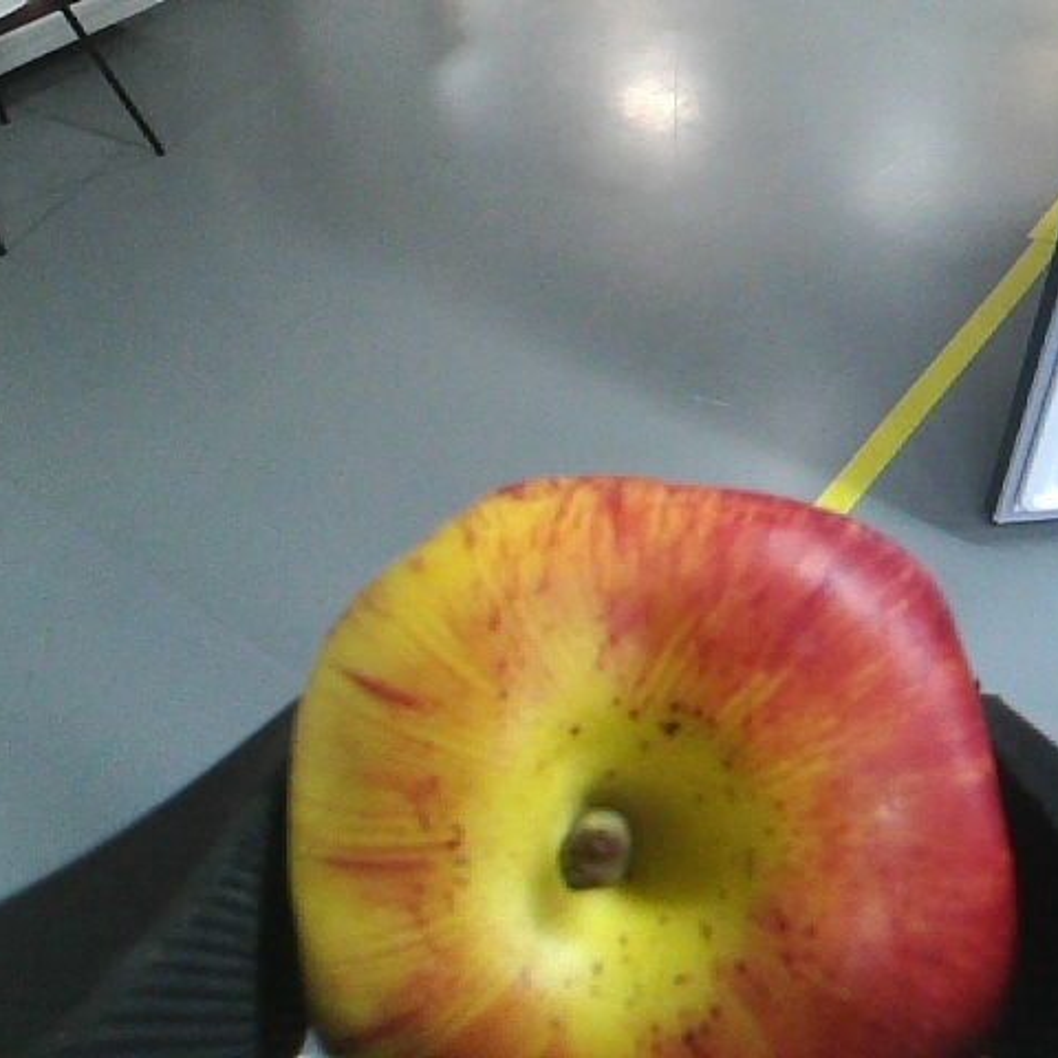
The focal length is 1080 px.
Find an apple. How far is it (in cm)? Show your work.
Pixel: (664, 772)
Edge pixels: (292, 767), (995, 767)
Span in the image = 995 - 292 = 703 px
True span ≈ 6.0 cm
Distance from the camera = focal length · true span / span in the image = 1080 · 6.0 / 703 = 9.2 cm
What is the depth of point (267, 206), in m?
2.419
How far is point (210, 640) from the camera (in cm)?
159.5
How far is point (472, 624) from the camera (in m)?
0.094
